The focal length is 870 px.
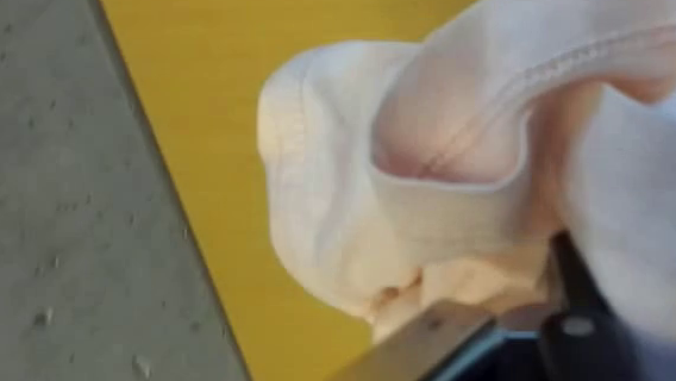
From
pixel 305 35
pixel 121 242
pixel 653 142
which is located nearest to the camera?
pixel 653 142

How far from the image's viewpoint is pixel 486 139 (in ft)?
0.493

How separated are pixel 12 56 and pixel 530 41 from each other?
338mm

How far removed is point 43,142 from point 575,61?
354mm

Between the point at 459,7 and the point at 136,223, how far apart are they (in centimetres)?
22.4

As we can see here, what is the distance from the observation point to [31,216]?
1.465 feet

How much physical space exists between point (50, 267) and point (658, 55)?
37.5 centimetres

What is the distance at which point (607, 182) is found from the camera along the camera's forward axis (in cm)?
13.7

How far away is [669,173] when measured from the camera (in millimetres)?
132

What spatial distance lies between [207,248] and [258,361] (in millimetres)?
93

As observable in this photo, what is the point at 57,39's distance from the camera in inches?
17.77

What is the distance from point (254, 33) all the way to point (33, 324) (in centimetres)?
17.6

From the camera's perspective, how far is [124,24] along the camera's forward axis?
0.475m

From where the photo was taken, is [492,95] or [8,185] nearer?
[492,95]

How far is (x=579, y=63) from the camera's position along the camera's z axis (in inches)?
5.62

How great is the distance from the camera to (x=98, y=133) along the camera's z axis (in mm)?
476

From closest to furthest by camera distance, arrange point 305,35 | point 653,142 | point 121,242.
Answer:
point 653,142 < point 305,35 < point 121,242

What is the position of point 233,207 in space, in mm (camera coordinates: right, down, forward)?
(-57, 10, 515)

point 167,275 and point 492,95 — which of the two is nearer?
point 492,95

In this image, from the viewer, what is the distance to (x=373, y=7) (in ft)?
1.311

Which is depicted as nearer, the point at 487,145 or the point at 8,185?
the point at 487,145

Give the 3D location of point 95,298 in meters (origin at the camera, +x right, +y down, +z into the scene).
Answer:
(-0.123, 0.056, 0.485)

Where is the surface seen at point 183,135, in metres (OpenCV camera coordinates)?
(-0.081, -0.030, 0.500)
